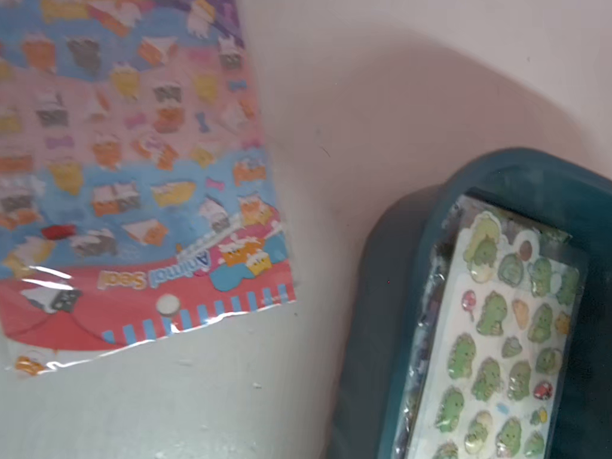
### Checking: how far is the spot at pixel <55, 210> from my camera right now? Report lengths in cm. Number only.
14.9

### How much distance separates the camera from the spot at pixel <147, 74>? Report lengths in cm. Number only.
15.8

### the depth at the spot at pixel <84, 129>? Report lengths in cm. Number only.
15.2

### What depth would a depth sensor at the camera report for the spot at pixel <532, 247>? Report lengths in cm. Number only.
18.8

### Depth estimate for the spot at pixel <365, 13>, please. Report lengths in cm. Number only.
18.4

